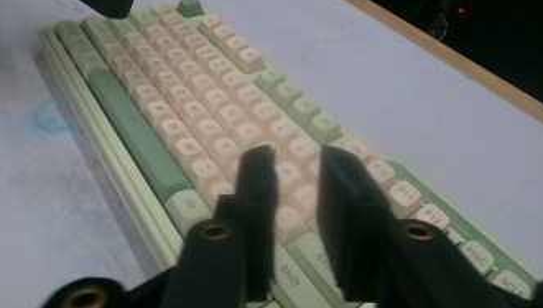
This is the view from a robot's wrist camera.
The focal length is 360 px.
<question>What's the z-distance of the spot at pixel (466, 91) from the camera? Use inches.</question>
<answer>15.0 inches.</answer>
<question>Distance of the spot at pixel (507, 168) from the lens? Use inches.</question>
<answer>11.7 inches.</answer>
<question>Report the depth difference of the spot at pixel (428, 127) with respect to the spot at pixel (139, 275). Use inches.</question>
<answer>5.8 inches.</answer>
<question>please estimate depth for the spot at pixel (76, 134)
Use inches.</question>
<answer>9.1 inches.</answer>
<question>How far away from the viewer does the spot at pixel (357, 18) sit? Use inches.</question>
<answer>18.5 inches.</answer>
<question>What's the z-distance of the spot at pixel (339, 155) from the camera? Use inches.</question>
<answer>4.0 inches.</answer>
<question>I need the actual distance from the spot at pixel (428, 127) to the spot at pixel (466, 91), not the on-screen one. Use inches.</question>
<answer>3.9 inches.</answer>
